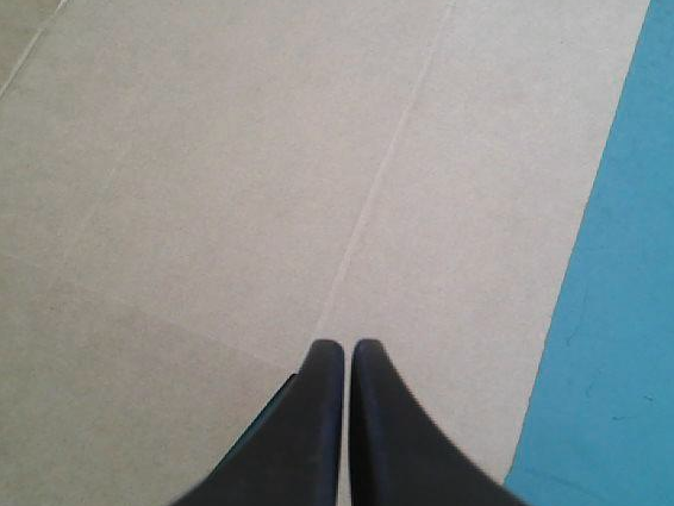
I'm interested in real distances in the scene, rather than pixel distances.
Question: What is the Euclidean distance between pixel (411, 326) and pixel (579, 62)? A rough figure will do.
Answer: 17 centimetres.

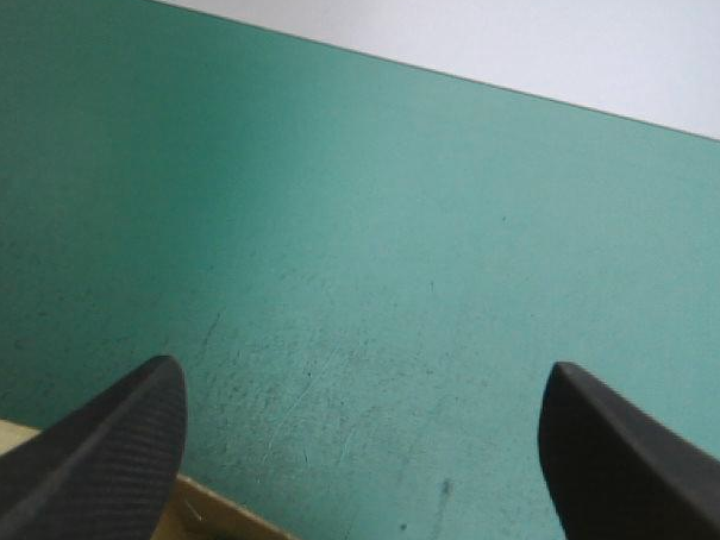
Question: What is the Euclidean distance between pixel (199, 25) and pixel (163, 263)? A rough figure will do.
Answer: 25 centimetres.

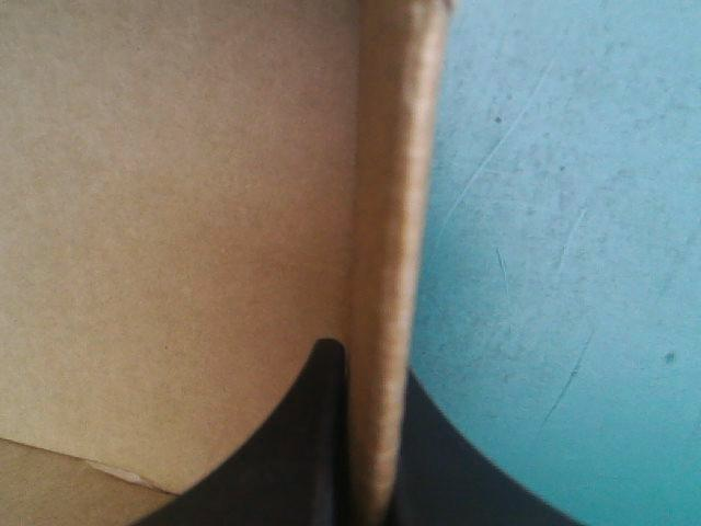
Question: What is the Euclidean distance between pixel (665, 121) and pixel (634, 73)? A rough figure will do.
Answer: 2 centimetres.

